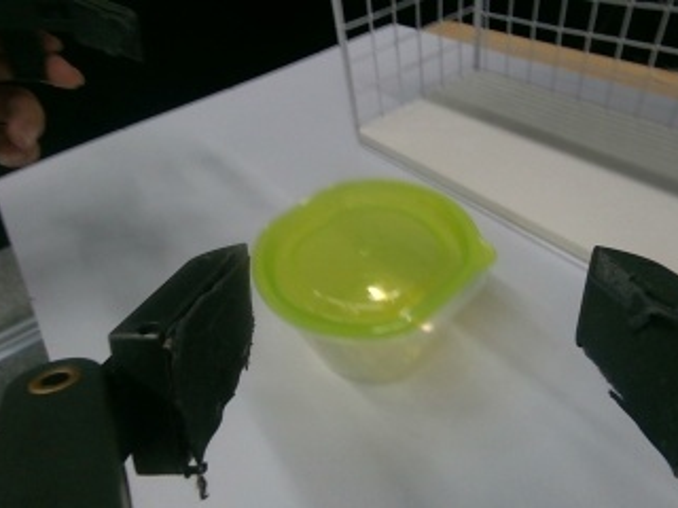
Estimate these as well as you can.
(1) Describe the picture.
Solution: A clear round tub with a lime-green lid sits on a white table between two dark gripper fingers, with a white wire rack behind it and part of a hand at the upper left.
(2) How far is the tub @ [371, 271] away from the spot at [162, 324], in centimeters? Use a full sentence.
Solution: The spot at [162, 324] lies at a distance from the tub @ [371, 271] of about 15.1 centimeters.
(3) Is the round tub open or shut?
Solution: Shut, with its lid on.
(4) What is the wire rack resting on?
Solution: The wire rack is resting on the white table.
